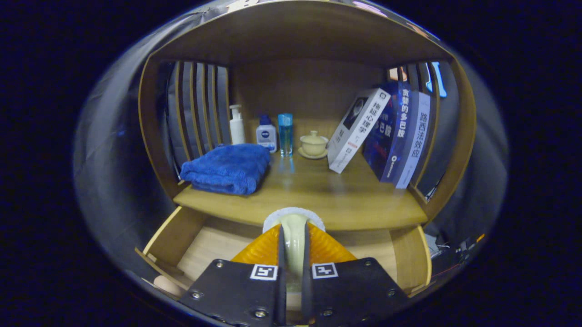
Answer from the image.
Estimate, in the real 3D scene, the distance from pixel x=297, y=148 to the folded blue towel seen at x=227, y=168. In mm, please.
292 millimeters

Estimate, in the real 3D scene, the distance from the white pump bottle seen at x=236, y=125 to the bench seen at x=318, y=195. In mm, please.
332 millimeters

Estimate, in the real 3D scene, the distance from the blue cap seen at x=264, y=121 to the drawer seen at x=213, y=243. In mm, please.
408 millimeters

Estimate, in the real 3D scene, the distance from the saucer seen at x=318, y=157 to pixel x=368, y=166. In mm, please.
151 millimeters

Estimate, in the real 3D scene, the distance from pixel x=258, y=165 to pixel x=235, y=247. In mm, please.
226 millimeters

Estimate, in the real 3D scene, the distance from pixel x=318, y=66 to pixel x=418, y=150. In mm, please.
392 millimeters

Depth check: which is nearer the camera, the blue cap seen at x=264, y=121 or the folded blue towel seen at x=227, y=168?
the folded blue towel

